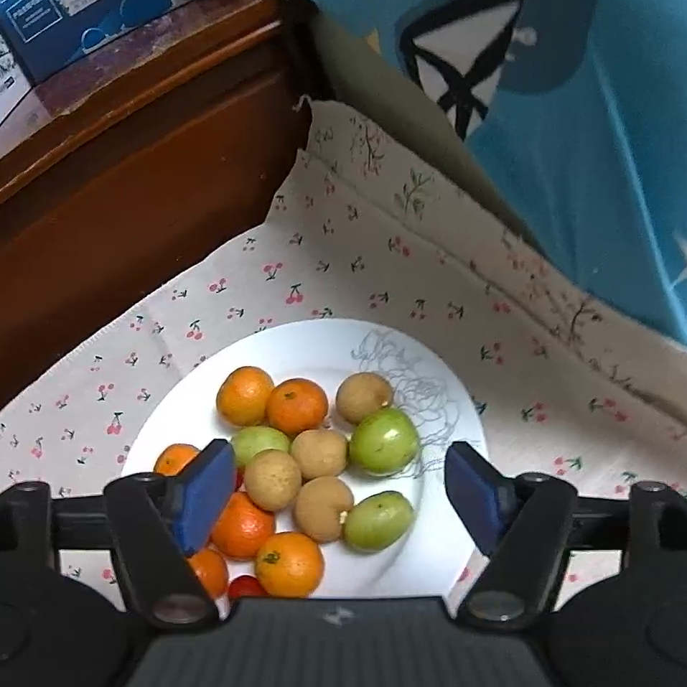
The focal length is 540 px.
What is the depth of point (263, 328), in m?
0.35
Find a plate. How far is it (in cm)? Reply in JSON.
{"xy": [426, 560], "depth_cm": 21.0}
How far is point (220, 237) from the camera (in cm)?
43.2
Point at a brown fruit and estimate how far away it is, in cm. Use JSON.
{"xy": [322, 505], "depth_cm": 22.6}
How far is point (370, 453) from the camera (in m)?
0.23
